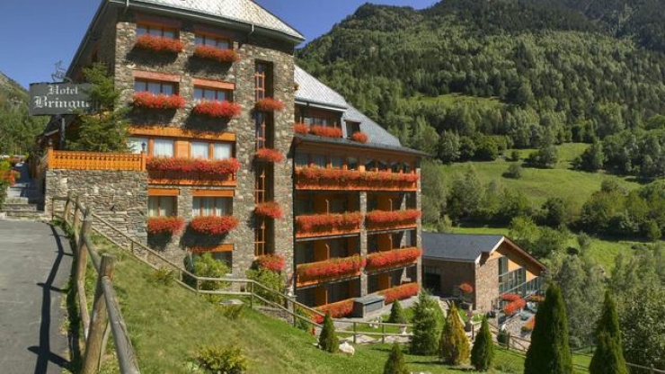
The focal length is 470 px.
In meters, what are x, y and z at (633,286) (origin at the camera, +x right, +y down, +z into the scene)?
(32.24, 10.65, 50.47)

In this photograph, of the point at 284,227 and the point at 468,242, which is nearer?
the point at 284,227

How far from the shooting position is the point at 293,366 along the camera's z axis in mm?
13367

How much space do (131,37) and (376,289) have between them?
24408 mm

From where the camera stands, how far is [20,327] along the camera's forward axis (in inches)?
351

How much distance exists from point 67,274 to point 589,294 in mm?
47527

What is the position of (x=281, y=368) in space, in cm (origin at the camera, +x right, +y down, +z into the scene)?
(-137, 487, 1266)

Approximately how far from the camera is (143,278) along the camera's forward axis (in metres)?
14.1

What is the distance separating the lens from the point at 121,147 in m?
22.0

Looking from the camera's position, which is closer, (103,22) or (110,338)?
(110,338)

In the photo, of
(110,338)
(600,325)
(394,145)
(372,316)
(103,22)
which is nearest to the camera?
(110,338)

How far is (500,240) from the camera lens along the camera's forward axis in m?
42.7

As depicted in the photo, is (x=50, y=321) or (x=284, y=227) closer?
(x=50, y=321)

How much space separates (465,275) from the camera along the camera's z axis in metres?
40.5

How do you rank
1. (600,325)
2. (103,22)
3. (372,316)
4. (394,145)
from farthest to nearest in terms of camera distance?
(394,145), (372,316), (103,22), (600,325)

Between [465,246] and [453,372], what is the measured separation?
25.0 m

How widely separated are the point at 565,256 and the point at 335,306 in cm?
3631

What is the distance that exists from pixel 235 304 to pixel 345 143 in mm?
17243

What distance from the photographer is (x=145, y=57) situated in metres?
24.4

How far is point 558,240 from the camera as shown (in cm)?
6844

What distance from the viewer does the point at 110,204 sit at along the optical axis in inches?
781

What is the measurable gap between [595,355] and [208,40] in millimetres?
24185

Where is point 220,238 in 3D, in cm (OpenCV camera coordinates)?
(-624, 288, 2625)
